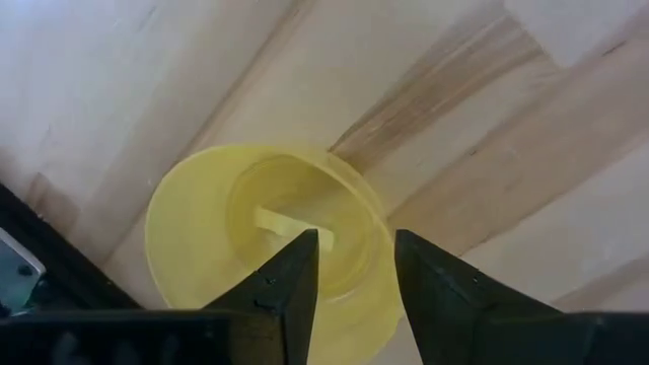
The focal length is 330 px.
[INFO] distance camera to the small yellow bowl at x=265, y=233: 18.3cm
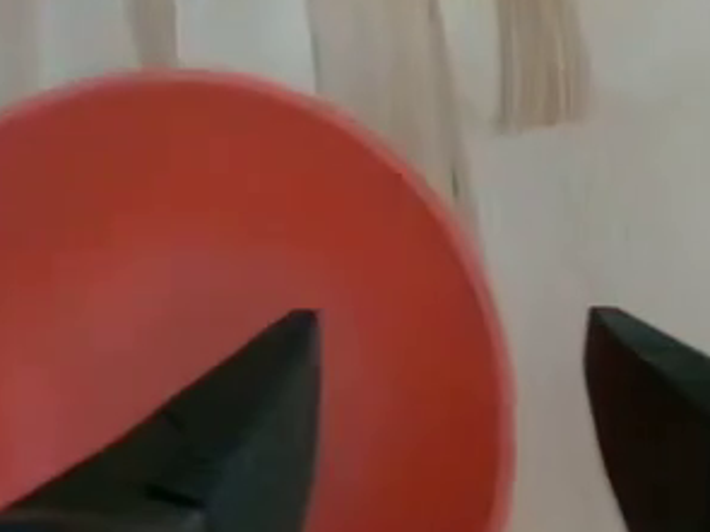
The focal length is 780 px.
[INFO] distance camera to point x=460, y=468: 16.1cm
